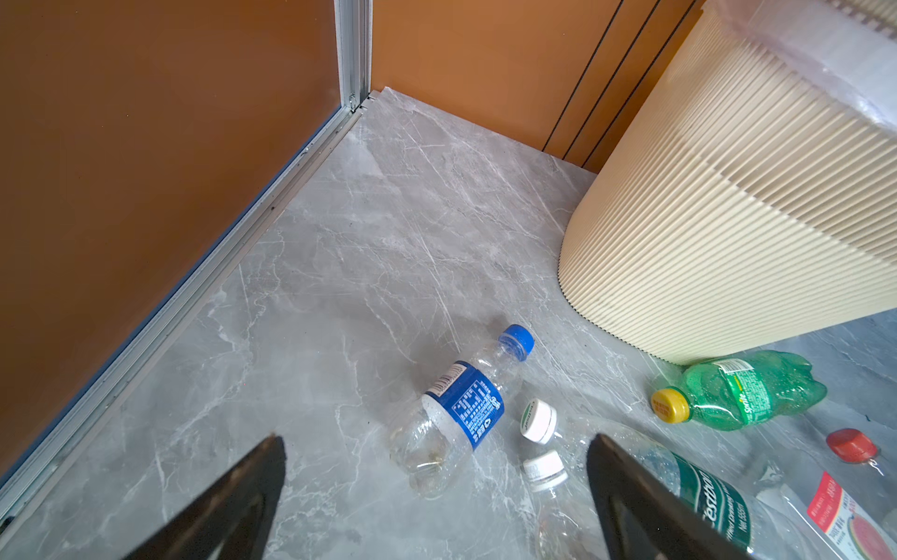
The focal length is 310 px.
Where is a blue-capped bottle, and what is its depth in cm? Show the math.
Pixel: (444, 426)
Endpoints: (407, 474), (519, 325)
Size in pixels = sqrt((519 - 407)^2 + (474 - 325)^2) = 186 px
Physical size ≈ 15.5 cm
Distance = focal length * physical size / size in pixels = 310 * 15.5 / 186 = 25.8 cm
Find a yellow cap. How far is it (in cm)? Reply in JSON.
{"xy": [668, 401], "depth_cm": 31.2}
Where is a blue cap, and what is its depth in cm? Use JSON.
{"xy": [518, 341], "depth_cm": 29.5}
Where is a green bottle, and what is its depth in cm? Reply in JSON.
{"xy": [730, 393], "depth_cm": 30.5}
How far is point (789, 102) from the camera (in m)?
0.177
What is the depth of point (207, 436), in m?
0.251
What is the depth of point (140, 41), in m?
0.233
